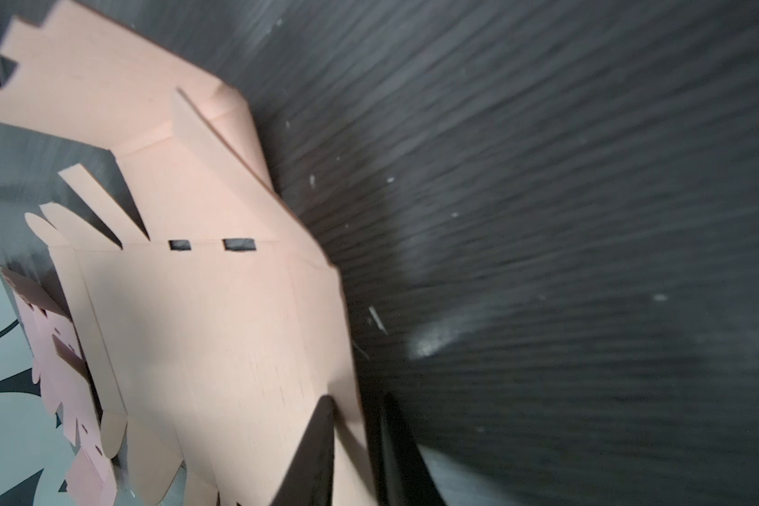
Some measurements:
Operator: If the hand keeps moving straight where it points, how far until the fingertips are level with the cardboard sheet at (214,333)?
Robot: 1.3 inches.
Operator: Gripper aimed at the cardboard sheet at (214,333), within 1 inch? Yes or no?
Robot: No.
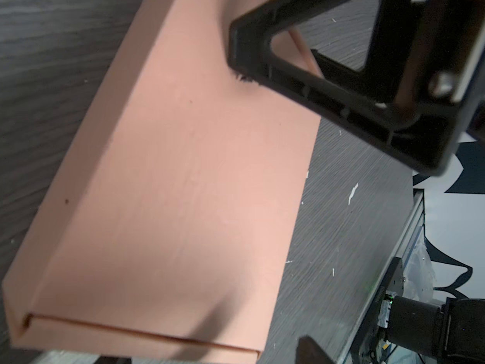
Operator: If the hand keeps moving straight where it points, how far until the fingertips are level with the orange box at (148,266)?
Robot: 0.2 inches.
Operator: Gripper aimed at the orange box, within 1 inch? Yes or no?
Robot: No.
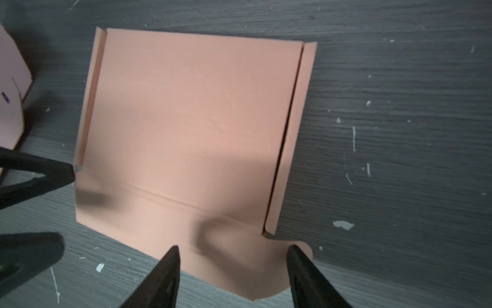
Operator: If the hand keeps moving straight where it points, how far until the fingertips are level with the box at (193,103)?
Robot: 1.7 inches.
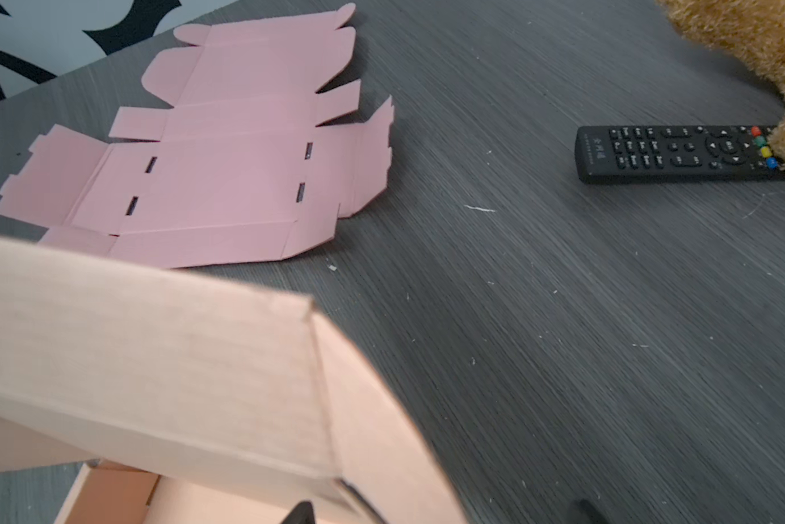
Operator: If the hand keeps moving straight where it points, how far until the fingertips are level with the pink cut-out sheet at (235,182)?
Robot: 10.5 inches.
